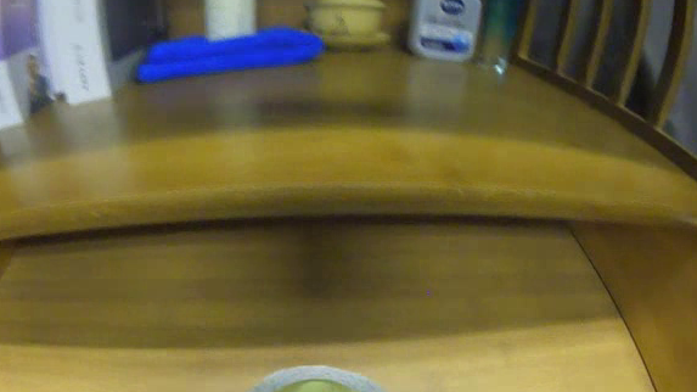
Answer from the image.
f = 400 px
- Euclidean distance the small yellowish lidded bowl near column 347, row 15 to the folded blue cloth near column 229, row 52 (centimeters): 11.6
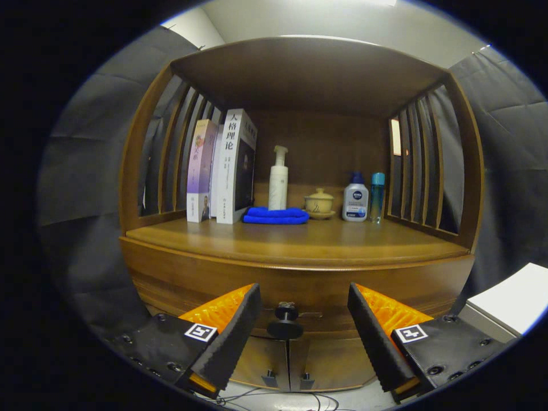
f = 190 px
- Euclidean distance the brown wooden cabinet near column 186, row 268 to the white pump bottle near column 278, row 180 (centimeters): 29.8
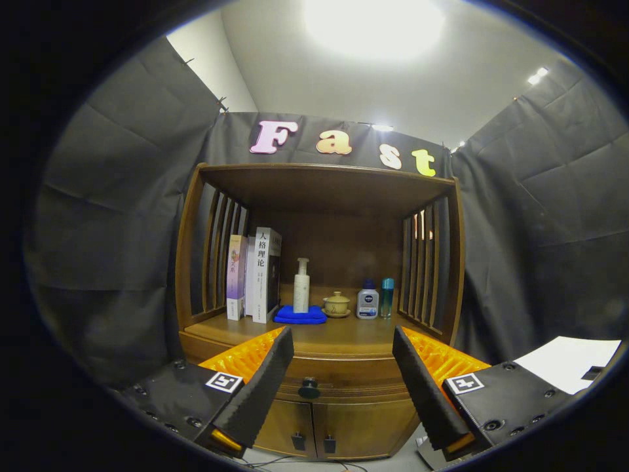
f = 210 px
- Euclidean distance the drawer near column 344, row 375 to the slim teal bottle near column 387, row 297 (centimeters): 32.8
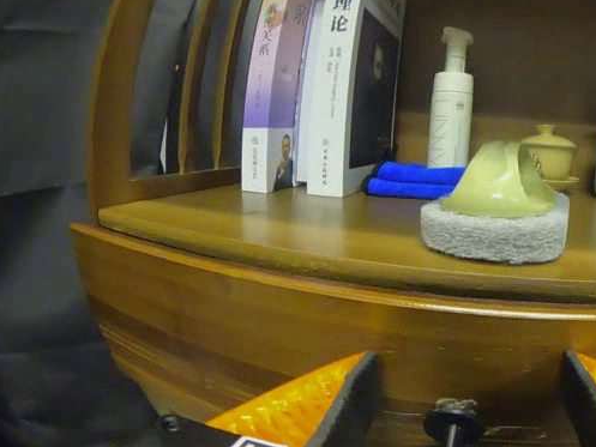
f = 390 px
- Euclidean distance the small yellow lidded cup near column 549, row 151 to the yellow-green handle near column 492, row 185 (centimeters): 22.1
